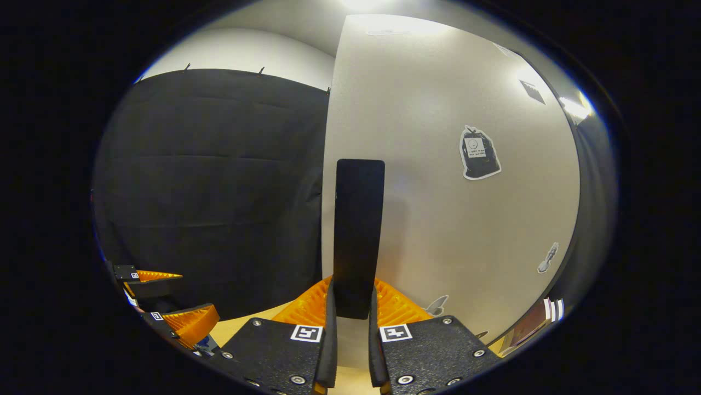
nearer the camera, the spot at column 435, row 120 or the spot at column 230, row 272: spot at column 435, row 120
the spot at column 264, row 196 depth (from camera) (mm): 763
shallower of the spot at column 303, row 207 and the spot at column 316, row 320: spot at column 316, row 320
